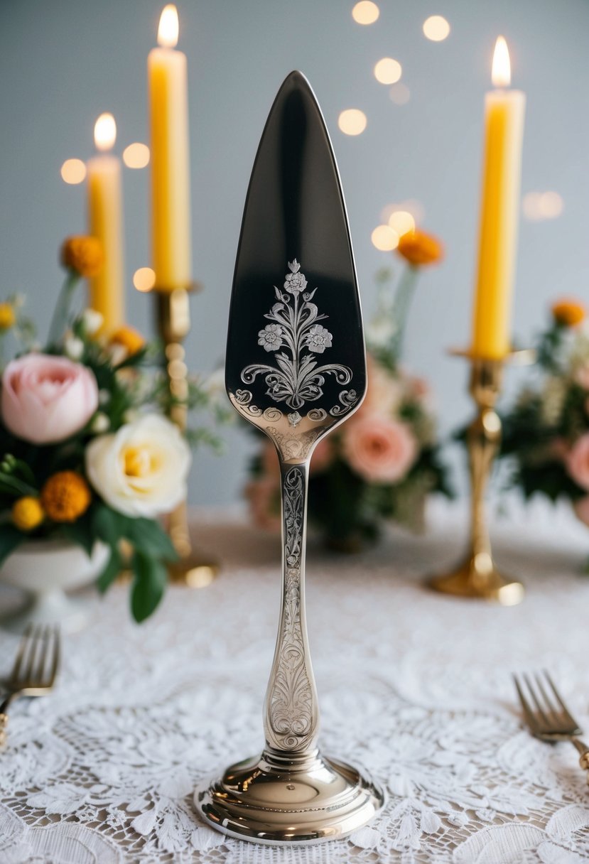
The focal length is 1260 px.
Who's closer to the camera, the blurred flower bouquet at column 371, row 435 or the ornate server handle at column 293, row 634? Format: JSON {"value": "ornate server handle"}
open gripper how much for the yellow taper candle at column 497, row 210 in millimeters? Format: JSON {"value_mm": 20}
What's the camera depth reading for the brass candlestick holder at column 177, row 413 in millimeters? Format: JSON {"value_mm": 732}
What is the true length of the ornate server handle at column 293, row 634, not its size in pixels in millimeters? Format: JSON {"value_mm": 108}
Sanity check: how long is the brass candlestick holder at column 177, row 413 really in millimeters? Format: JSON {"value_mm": 174}
